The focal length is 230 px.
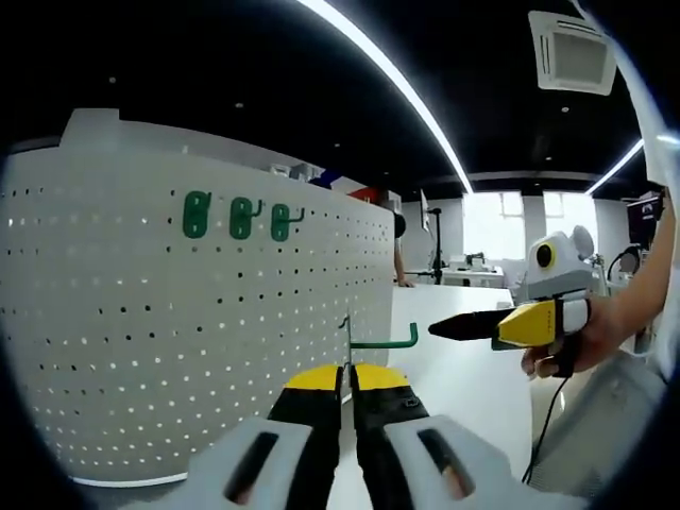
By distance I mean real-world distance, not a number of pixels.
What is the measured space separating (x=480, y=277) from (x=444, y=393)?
11.234 ft

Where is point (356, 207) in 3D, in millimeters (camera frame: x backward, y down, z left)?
(-375, -88, -23)

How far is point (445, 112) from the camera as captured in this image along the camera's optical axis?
2.347 metres

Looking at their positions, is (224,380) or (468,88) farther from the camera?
(468,88)

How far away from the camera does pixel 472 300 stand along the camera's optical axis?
1217 millimetres

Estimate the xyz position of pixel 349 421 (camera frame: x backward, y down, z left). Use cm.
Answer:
(-30.8, 27.3, -1.0)

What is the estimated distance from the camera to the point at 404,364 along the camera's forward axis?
0.515 meters

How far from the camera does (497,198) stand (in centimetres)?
450.4

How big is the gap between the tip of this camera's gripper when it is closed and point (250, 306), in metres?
0.143

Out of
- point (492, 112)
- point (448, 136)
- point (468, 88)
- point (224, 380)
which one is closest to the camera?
point (224, 380)

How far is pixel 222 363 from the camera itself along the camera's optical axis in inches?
7.77

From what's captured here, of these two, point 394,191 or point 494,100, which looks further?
point 394,191

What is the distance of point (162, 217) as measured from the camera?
0.492ft

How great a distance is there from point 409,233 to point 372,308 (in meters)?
5.164

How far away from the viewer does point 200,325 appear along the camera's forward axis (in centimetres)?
18.2

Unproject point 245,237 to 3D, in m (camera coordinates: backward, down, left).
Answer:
(-0.222, -0.023, 0.103)

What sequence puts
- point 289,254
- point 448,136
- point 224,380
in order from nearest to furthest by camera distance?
point 224,380 < point 289,254 < point 448,136

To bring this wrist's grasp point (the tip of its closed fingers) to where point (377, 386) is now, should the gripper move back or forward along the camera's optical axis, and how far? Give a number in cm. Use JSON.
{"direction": "back", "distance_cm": 4.6}

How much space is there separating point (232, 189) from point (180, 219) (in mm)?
64

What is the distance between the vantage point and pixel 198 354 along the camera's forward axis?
17.7cm

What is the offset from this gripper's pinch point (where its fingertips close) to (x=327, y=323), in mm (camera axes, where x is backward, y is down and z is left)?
(-202, 45, 20)

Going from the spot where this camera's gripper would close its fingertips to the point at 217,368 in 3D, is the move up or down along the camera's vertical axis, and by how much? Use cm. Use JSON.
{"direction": "down", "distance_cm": 6.5}

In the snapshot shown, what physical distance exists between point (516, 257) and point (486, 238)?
3.065 ft

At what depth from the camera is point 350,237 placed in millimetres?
363

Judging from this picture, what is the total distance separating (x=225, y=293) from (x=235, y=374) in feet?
0.310

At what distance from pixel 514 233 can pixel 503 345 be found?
572.4 cm

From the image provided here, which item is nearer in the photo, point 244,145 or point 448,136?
point 244,145
